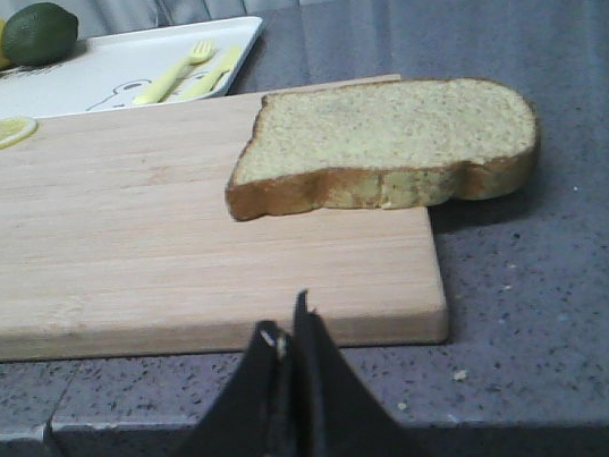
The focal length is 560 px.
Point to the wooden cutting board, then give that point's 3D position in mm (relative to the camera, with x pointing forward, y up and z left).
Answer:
(149, 233), at (263, -2, 74)

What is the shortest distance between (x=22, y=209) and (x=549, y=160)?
0.28 m

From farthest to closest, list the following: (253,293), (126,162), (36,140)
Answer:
(36,140) → (126,162) → (253,293)

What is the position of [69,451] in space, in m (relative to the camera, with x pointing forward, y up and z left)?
(0.197, -0.078, 0.083)

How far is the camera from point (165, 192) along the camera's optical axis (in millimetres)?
297

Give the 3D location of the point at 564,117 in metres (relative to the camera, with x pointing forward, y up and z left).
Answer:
(0.337, 0.066, -0.153)

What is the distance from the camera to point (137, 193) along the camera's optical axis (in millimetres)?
300

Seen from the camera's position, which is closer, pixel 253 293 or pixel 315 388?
pixel 315 388

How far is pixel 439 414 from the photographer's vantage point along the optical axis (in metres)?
0.18

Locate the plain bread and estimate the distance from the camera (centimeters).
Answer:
(391,147), 26.4 centimeters

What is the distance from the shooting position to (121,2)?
2.439 ft

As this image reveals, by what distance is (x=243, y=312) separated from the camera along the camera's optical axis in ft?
0.68

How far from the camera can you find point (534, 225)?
25.3 cm

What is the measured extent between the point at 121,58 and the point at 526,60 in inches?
16.26

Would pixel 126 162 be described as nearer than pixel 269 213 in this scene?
No

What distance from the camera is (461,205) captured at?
0.908 ft

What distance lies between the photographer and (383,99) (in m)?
0.31

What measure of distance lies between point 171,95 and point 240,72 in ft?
0.24

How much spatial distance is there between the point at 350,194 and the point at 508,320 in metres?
0.09
